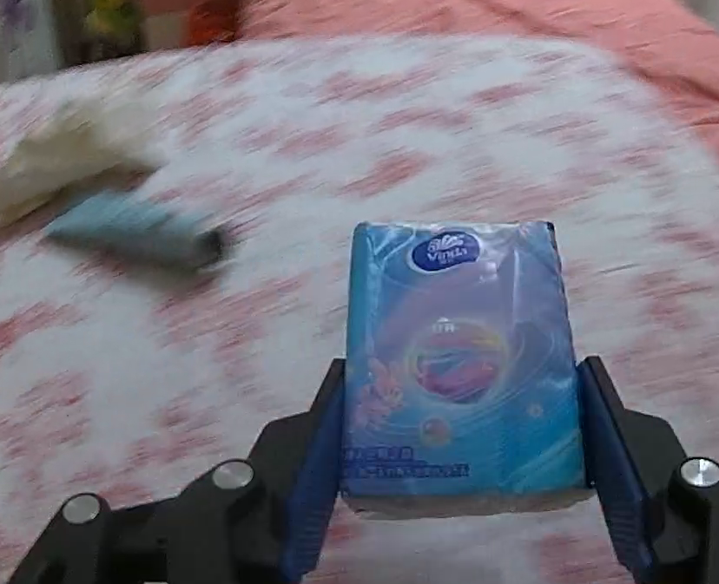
Question: Where along the depth axis is the pink-flowered table cover at (36, 416), counting from the camera? Write "skip" for anything that's not in the picture.
Answer: 190 millimeters.

Question: How much extra depth does point (464, 68) have over point (589, 327)?
Answer: 162 millimeters.

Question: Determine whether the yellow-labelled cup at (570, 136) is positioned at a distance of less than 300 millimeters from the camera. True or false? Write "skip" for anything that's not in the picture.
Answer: skip

Question: The crumpled beige paper is how far from the camera? Write "skip" for anything that's not in the picture.
Answer: 259 millimeters.

Question: Point (58, 457) and point (236, 107): how much farther off is the second one?
Answer: 157 millimeters.

